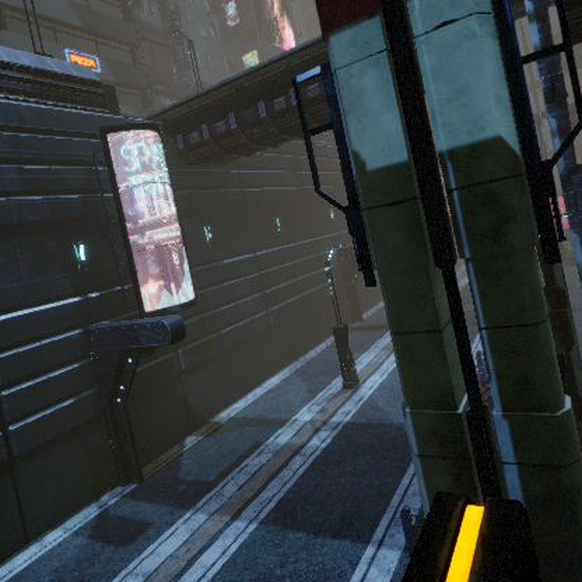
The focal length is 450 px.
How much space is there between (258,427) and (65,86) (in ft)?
44.2

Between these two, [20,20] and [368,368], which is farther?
[20,20]

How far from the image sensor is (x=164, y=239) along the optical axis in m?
17.2

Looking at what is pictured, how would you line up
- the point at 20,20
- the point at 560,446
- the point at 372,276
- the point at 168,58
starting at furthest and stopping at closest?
the point at 168,58 > the point at 20,20 > the point at 372,276 > the point at 560,446

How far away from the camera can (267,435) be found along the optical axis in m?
15.8

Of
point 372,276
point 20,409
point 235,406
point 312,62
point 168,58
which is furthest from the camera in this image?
point 168,58

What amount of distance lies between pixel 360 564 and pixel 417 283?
616cm

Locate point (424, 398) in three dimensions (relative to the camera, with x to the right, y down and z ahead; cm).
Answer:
(189, 147, 647)

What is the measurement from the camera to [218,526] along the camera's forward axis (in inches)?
449

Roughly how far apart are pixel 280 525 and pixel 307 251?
1673 centimetres

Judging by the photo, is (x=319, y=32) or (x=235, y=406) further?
(x=319, y=32)

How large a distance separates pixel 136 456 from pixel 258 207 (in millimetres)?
12690

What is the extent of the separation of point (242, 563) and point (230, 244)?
13120 mm

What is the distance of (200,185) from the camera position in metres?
18.9

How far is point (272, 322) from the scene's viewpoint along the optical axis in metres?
22.3

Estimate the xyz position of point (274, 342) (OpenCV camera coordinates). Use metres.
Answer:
(-0.78, 2.40, 22.59)

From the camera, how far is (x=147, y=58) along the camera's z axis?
35.6m

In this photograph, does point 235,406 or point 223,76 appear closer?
point 235,406

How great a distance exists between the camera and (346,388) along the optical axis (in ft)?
59.8

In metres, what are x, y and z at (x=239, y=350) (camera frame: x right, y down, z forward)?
(-2.24, 2.51, 20.32)

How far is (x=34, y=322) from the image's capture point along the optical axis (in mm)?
12820

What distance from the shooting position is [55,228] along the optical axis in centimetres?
1368

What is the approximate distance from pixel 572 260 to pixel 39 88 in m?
36.1
